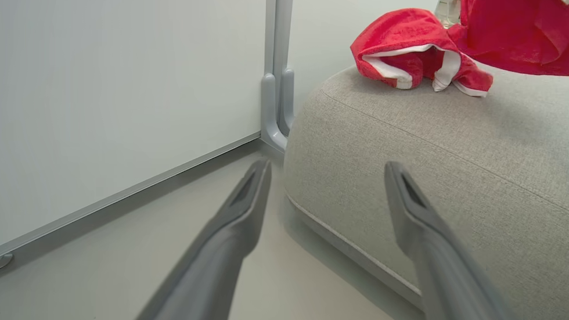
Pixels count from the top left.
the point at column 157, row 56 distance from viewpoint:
50cm
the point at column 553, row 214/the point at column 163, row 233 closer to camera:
The point at column 553, row 214
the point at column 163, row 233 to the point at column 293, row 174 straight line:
30cm
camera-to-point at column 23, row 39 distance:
37cm
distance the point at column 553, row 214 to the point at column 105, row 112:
63cm
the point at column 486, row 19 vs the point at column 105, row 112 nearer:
The point at column 486, row 19
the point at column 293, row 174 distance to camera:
50cm
